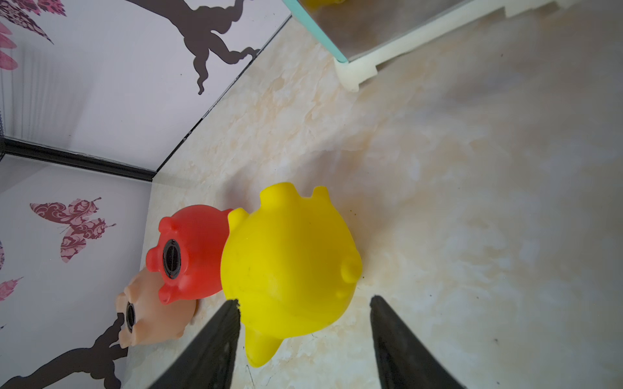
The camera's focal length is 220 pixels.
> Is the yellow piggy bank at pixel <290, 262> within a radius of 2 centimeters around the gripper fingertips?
no
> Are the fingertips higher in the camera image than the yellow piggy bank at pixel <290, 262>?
no
